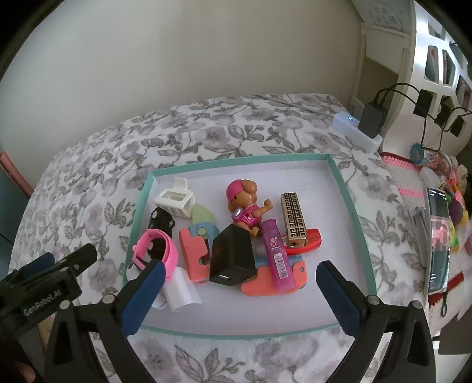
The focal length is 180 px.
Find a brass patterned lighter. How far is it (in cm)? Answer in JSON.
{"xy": [295, 228], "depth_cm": 18.8}
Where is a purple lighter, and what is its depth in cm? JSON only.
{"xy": [280, 270], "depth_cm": 17.0}
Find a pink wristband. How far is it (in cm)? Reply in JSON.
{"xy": [171, 254], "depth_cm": 16.5}
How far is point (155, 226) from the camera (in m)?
0.216
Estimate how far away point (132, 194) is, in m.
0.294
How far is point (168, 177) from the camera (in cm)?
28.6
